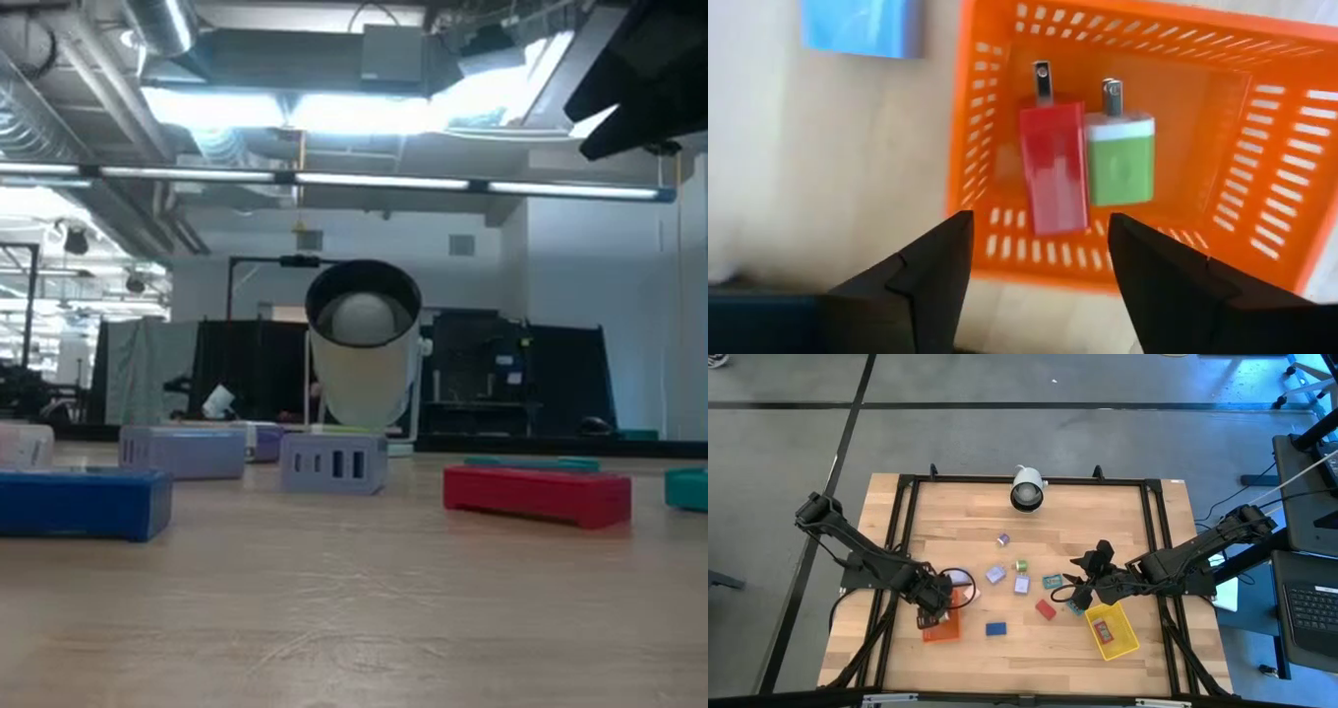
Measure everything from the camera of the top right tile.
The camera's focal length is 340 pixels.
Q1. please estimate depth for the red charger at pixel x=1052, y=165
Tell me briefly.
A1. Looks like 14.1 centimeters.

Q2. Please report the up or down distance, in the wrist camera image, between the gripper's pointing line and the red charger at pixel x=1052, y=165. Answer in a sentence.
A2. That's 0.8 centimeters up, gripper frame.

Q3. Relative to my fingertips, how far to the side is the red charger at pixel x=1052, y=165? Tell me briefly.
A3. 0.8 centimeters to the right.

